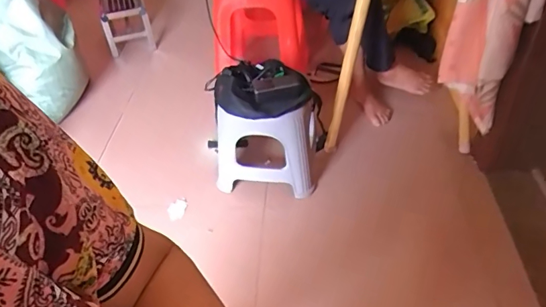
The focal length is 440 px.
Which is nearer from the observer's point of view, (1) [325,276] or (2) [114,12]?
(1) [325,276]

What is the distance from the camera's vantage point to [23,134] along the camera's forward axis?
0.722 ft

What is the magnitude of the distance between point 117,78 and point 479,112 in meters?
1.577

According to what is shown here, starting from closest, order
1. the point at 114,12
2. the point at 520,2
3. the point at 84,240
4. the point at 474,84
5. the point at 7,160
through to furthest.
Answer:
the point at 7,160 → the point at 84,240 → the point at 520,2 → the point at 474,84 → the point at 114,12

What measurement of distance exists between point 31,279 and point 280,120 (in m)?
1.010

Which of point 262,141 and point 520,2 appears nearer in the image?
point 520,2

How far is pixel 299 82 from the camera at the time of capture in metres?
1.207

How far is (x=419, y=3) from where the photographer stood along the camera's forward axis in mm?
1800

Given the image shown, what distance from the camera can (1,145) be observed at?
21.3cm

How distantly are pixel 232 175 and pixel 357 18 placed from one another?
2.017ft

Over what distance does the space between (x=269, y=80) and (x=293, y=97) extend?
98 millimetres

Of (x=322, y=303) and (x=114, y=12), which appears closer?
(x=322, y=303)

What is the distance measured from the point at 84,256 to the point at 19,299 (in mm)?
56

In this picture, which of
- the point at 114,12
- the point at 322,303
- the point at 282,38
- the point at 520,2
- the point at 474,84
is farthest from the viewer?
the point at 114,12

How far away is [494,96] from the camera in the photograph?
1245mm

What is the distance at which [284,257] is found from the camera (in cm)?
148.1

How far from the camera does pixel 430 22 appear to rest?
1.875m

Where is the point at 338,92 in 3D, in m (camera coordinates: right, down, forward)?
(0.218, -0.202, 1.452)

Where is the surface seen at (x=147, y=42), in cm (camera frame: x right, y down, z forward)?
(-57.2, -50.5, 198.2)

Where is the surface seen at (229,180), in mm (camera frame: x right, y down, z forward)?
(-137, 86, 1382)

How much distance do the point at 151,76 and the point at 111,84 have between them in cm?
20.5

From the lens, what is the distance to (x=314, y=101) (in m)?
1.302

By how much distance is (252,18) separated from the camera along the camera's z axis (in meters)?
1.695
